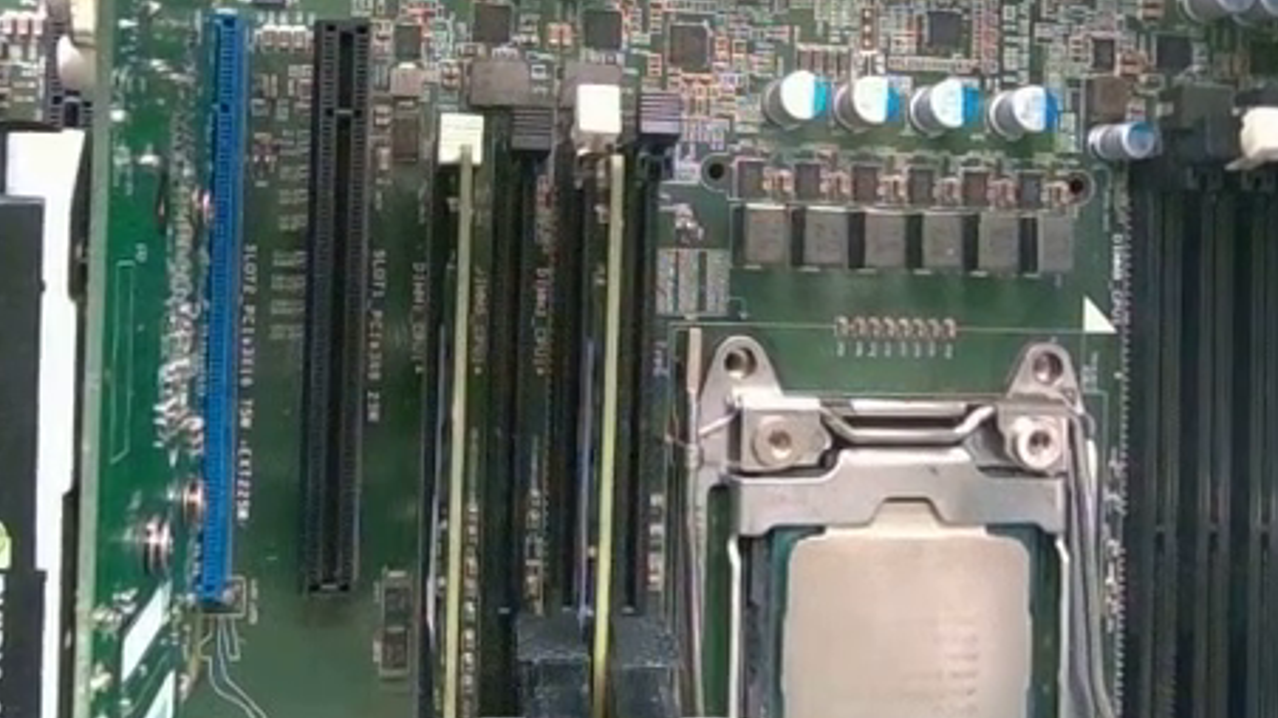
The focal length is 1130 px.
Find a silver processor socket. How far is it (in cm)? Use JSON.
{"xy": [911, 606], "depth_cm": 18.6}
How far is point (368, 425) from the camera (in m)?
0.183
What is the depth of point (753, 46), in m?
0.192
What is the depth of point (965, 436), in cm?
19.1
